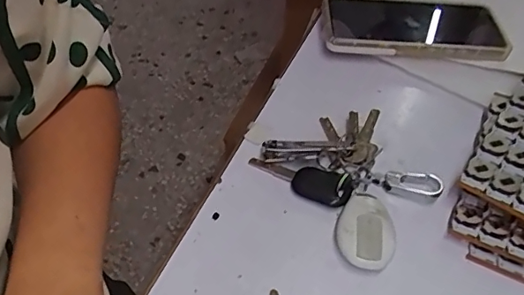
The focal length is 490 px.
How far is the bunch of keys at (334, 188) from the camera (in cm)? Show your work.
Opposite edges: (266, 140), (389, 263)
True size ≈ 12.9 cm
Size in the image = sqrt((389 - 266)^2 + (263 - 140)^2) = 174 px
Depth = focal length * true size / size in the image = 490 * 12.9 / 174 = 36.3 cm
